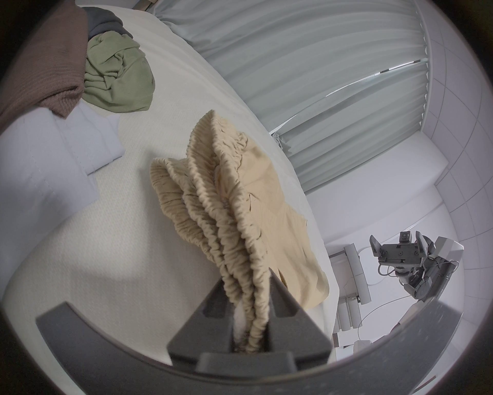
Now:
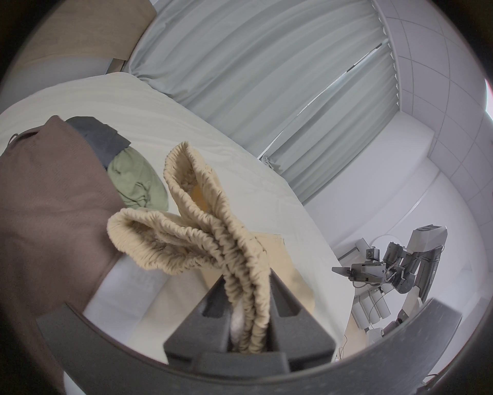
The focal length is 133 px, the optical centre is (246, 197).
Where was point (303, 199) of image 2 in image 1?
[306, 189]
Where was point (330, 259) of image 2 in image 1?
[324, 254]
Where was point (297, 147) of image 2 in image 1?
[313, 132]
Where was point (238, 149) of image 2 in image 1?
[252, 115]
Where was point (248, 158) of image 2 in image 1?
[261, 130]
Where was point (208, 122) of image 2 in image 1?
[225, 80]
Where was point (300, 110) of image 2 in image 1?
[325, 94]
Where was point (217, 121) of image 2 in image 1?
[235, 82]
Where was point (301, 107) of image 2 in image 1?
[327, 92]
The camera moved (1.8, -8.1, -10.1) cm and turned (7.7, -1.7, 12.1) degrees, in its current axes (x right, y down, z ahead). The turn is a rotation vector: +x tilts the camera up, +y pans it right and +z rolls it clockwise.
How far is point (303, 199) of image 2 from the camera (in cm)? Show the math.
Same point in image 1: (306, 189)
Lens distortion: small
Without the rotation = (306, 189) rotated by (-7.7, 1.7, -12.1) degrees = (309, 194)
Shift in x = 309 - 303 = 6 px, too small to triangulate
Depth ≈ 212.4 cm
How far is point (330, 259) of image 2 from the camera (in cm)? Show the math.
Same point in image 1: (324, 254)
Lens distortion: too large to triangulate
Depth ≈ 77.5 cm
